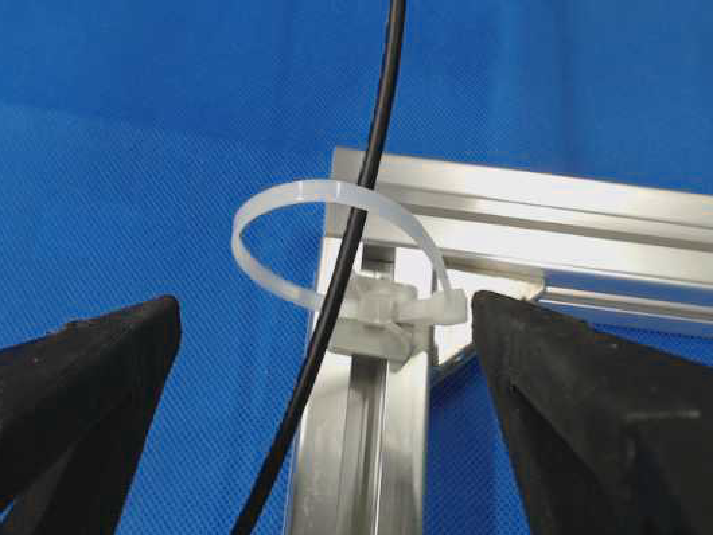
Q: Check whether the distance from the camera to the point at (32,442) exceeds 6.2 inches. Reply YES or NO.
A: NO
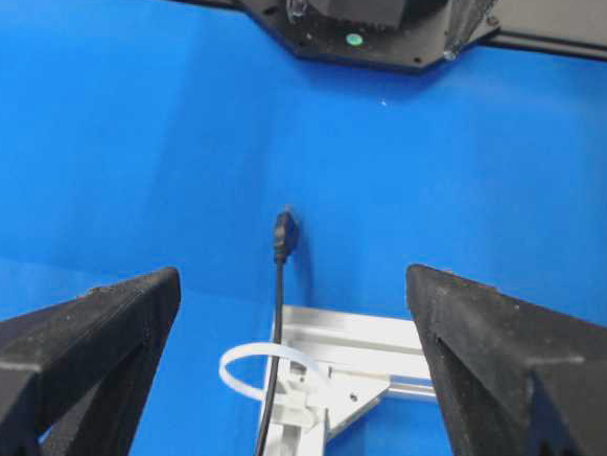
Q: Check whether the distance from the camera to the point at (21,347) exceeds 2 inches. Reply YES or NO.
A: YES
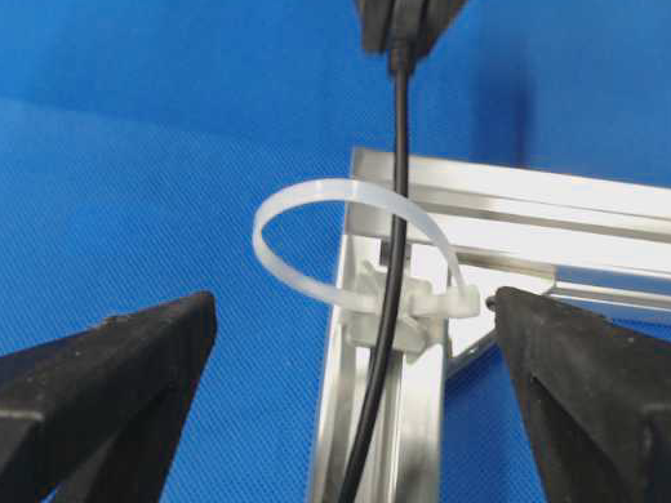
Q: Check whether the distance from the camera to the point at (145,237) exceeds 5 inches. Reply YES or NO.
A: YES
